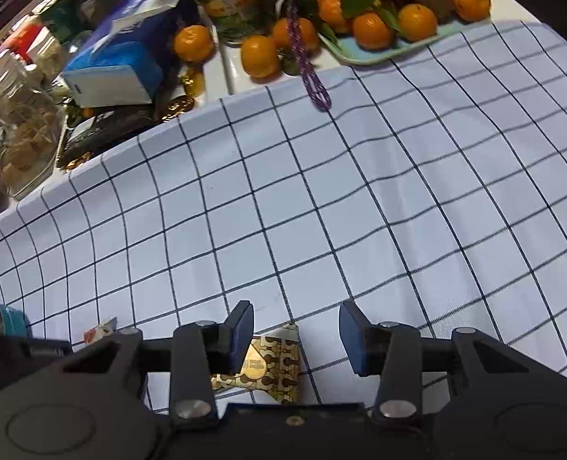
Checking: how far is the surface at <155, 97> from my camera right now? 31.3 cm.
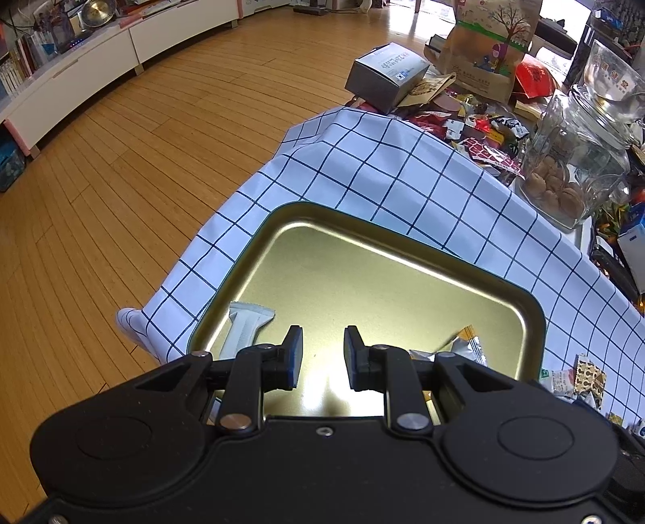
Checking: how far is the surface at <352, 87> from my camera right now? 37.7 cm.
